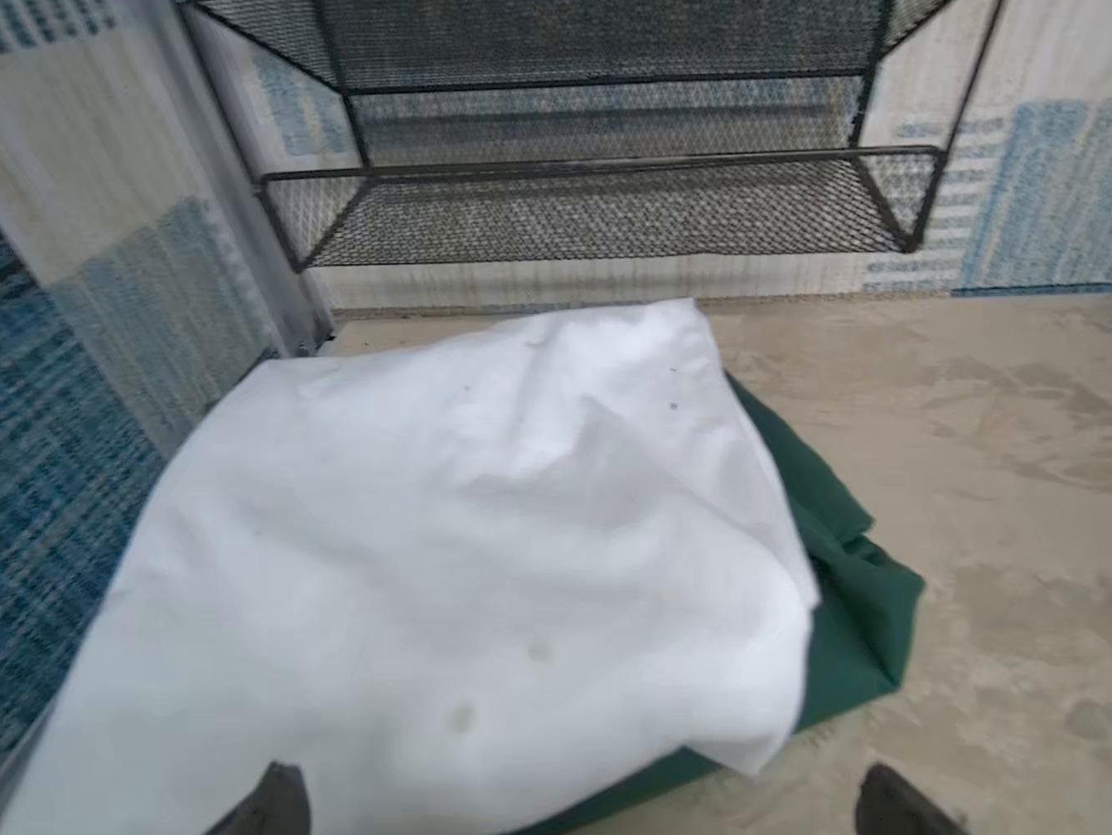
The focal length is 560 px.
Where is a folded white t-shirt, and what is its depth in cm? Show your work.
Location: (462, 577)
Opposite edges: (77, 655), (797, 531)
Apparent size = sqrt((797 - 77)**2 + (655 - 531)**2) = 731 px
Physical size ~ 22.0 cm
Distance from the camera = focal length * physical size / apparent size = 560 * 22.0 / 731 = 16.9 cm
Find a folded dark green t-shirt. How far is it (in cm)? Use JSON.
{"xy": [850, 612], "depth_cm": 19.9}
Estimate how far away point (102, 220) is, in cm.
30.9
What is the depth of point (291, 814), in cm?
8.9
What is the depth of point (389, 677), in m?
0.154
